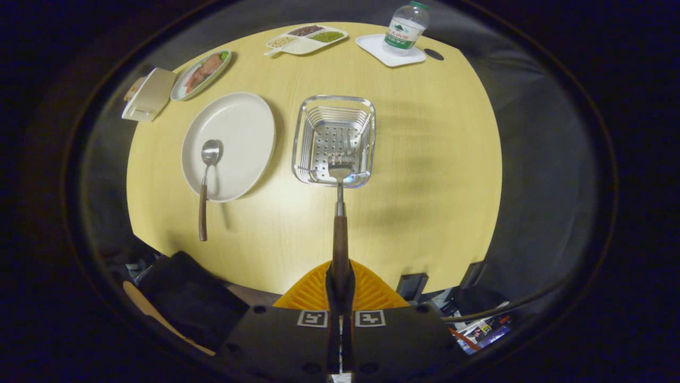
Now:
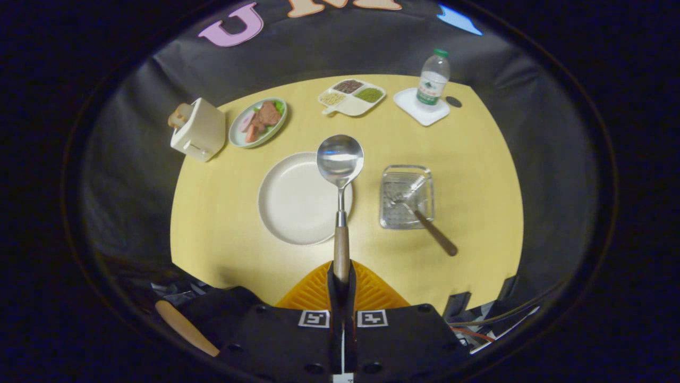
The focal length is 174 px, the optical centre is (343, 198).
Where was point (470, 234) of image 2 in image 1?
[433, 203]
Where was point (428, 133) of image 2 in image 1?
[393, 75]
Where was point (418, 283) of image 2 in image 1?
[361, 256]
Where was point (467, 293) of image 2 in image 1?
[423, 275]
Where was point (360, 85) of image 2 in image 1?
[319, 29]
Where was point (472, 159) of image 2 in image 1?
[446, 112]
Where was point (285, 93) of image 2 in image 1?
[235, 45]
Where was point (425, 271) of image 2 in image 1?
[369, 242]
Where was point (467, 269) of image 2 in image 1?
[424, 246]
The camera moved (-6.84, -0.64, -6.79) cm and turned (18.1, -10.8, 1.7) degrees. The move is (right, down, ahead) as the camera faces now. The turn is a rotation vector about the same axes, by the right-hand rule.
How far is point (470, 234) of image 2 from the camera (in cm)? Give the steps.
Match in image 1: (433, 203)
Lens distortion: too large to triangulate
Depth by eye ≈ 28.6 cm
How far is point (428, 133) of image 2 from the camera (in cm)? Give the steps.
Match in image 1: (393, 75)
Lens distortion: too large to triangulate
Depth by eye ≈ 35.7 cm
